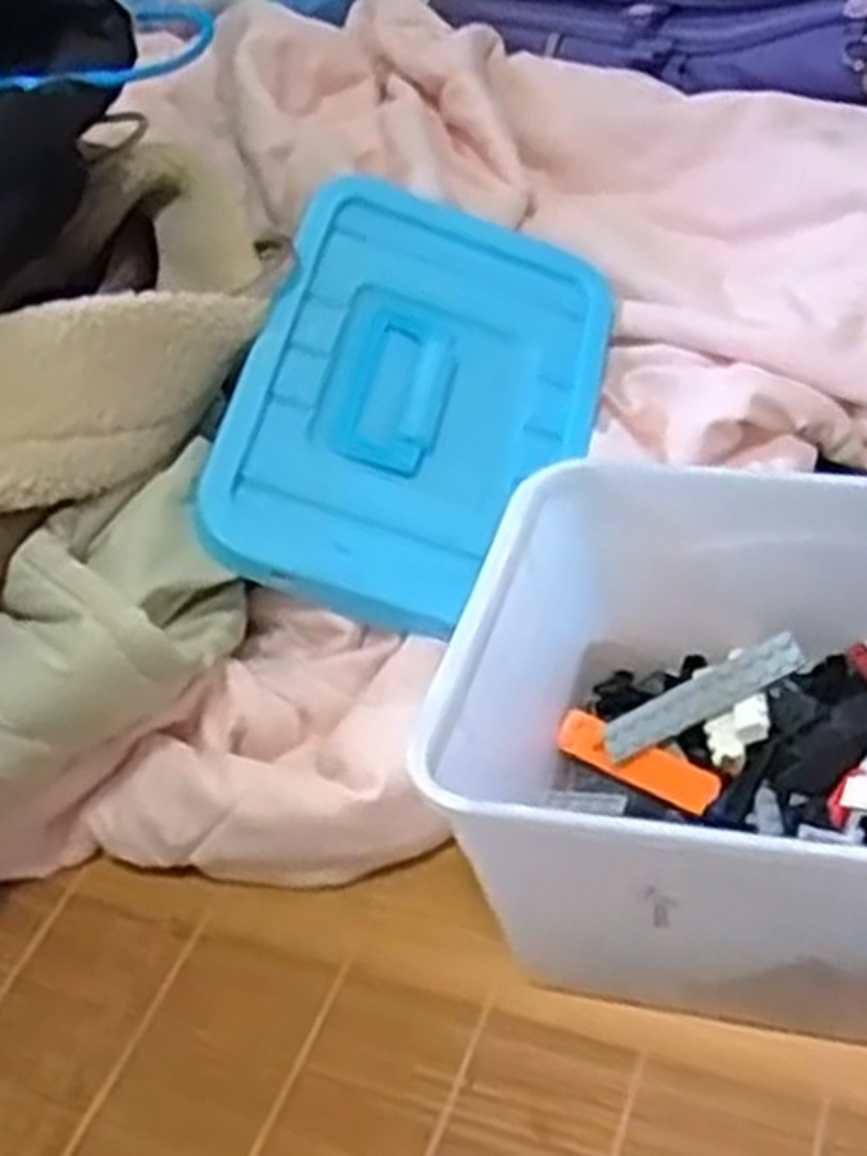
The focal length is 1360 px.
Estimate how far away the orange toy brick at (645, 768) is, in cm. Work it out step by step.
Edge pixels: (558, 726), (717, 801)
Physical size: about 6.4 cm
Size in the image = sqrt((717 - 558)^2 + (801 - 726)^2) = 176 px
Depth = focal length * physical size / size in the image = 1360 * 6.4 / 176 = 49.5 cm
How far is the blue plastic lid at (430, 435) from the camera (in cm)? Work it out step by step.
Edge pixels: (493, 225), (335, 613)
Physical size: about 18.1 cm
Size in the image = sqrt((493 - 335)^2 + (613 - 225)^2) = 419 px
Depth = focal length * physical size / size in the image = 1360 * 18.1 / 419 = 58.7 cm
